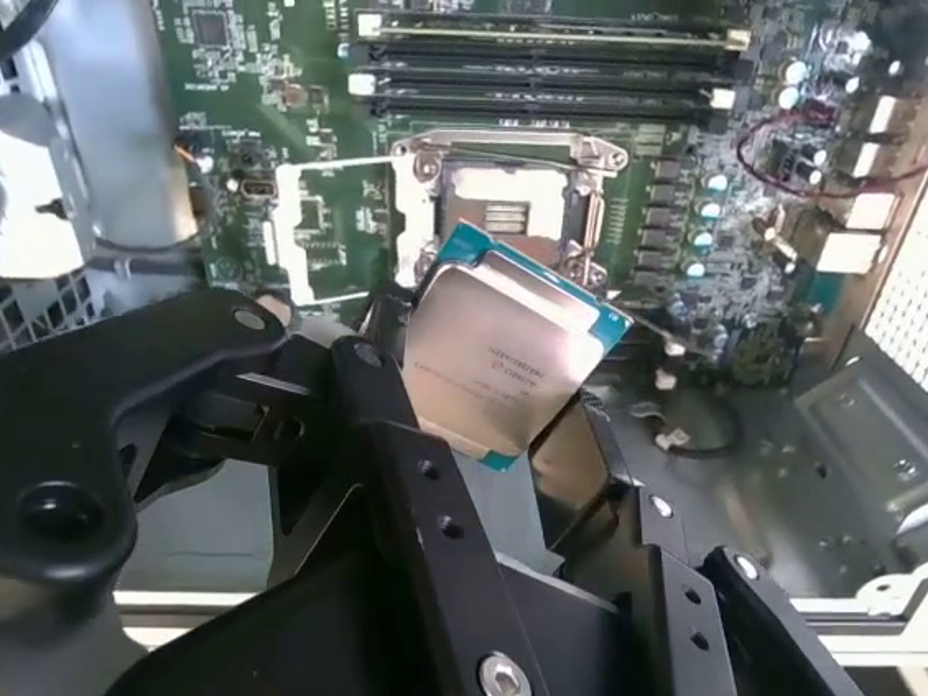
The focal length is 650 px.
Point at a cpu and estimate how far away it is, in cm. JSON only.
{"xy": [505, 364], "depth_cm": 14.5}
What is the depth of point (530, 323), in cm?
13.9
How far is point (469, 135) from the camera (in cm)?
27.6
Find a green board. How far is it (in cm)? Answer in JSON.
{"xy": [269, 50], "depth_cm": 25.8}
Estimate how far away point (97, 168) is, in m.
0.30
